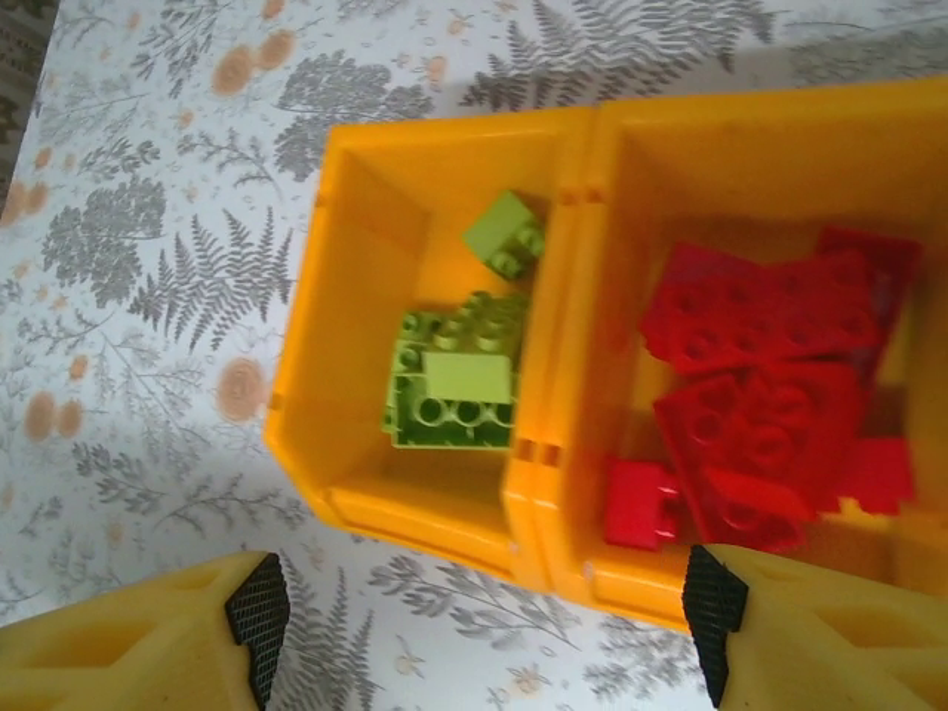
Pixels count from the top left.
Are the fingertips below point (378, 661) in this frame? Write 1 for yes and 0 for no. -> 0.
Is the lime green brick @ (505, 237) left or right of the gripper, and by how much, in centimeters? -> 1.3 centimeters right.
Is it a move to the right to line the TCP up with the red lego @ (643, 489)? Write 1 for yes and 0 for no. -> 1
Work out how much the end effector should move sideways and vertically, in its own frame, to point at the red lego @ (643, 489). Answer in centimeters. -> 6.1 centimeters right / 6.5 centimeters down.
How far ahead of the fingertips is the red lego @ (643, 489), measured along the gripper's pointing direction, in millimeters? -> Approx. 104 millimeters.
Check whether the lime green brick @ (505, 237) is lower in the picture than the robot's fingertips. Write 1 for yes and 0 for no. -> 0.
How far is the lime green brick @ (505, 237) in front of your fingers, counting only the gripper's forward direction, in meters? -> Approx. 0.188 meters.
